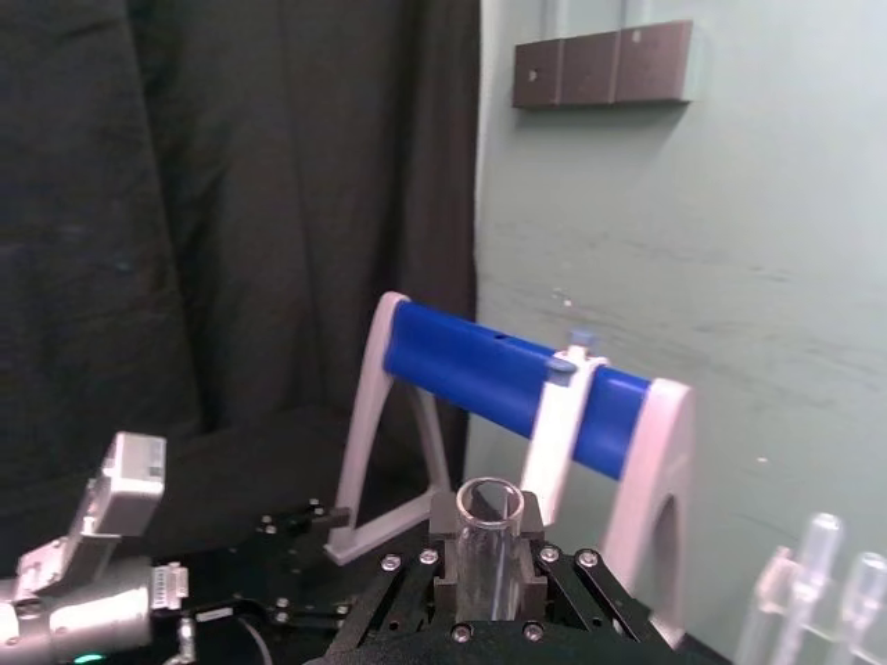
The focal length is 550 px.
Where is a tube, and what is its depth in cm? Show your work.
Location: (488, 502)
Opposite edges: (456, 549), (517, 549)
Size in the image = 517 − 456 = 61 px
Physical size ≈ 1.5 cm
Distance = focal length × physical size / size in the image = 550 × 1.5 / 61 = 13.5 cm
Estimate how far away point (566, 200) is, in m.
0.833
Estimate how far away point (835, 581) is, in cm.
67.7
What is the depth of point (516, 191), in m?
0.902
